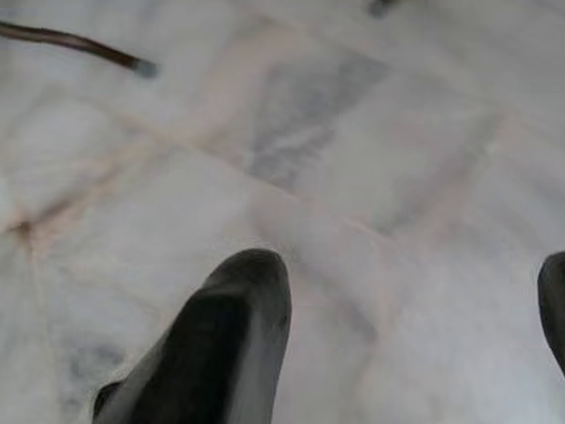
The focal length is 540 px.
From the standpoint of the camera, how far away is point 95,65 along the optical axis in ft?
3.088

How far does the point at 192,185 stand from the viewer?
2.734 feet

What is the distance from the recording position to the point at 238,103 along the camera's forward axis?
0.862 meters

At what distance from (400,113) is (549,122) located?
8.97 inches

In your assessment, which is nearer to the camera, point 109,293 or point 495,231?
point 495,231

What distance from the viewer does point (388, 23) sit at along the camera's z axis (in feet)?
2.824

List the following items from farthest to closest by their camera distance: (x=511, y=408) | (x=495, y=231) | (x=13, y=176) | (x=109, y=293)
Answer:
(x=13, y=176), (x=109, y=293), (x=495, y=231), (x=511, y=408)

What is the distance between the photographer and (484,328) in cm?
63.7

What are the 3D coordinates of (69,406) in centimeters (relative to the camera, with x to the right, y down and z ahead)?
(-28.1, 26.0, 73.4)

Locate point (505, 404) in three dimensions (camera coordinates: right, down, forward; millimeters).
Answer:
(265, 229, 599)

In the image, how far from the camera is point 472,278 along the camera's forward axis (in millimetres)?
665

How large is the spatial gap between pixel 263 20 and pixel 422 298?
527mm

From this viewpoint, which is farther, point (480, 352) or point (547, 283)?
point (480, 352)

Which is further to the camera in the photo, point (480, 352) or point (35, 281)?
point (35, 281)

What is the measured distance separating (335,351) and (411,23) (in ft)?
1.755

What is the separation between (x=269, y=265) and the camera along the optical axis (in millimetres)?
97

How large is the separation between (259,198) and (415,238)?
0.235 meters

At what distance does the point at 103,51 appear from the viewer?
0.862 meters

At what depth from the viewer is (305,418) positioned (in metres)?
0.649

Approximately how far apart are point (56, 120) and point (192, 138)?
238mm

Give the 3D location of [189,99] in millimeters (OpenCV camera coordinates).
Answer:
(-145, -179, 882)

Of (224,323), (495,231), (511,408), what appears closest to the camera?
(224,323)

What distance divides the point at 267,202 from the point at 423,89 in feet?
0.979
